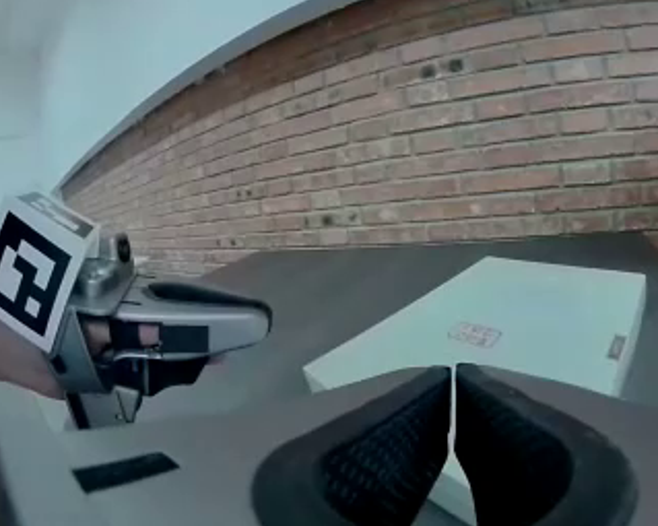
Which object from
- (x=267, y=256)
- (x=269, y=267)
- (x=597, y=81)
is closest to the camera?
(x=597, y=81)

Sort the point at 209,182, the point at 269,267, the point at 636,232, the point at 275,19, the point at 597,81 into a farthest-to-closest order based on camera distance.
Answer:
the point at 209,182, the point at 269,267, the point at 275,19, the point at 636,232, the point at 597,81

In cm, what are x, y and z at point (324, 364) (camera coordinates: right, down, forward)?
(-0.7, 9.6, 30.9)

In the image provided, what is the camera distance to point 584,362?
18.3 cm

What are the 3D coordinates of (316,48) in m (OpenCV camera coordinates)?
(-0.077, -0.613, 0.815)

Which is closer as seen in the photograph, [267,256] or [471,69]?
[471,69]

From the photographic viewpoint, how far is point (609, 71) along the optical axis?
38.8 centimetres

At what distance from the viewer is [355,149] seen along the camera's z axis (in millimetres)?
844

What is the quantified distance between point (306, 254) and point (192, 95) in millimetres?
856

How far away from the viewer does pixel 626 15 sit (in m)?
0.315

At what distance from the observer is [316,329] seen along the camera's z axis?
0.539 m

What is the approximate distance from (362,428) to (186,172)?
153.7 cm

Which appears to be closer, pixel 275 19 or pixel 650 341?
pixel 650 341

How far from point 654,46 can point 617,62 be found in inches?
3.87

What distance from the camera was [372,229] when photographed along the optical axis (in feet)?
2.949

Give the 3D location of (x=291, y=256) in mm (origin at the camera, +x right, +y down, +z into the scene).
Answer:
(-118, -19, 1041)

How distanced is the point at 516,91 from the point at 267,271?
0.817 metres

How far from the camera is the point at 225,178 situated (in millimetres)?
1238

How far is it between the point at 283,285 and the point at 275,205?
0.412m

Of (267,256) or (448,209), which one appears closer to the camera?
(448,209)

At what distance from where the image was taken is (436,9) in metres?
0.575

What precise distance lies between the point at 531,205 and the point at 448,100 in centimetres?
32.9

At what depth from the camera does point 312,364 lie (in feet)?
1.040
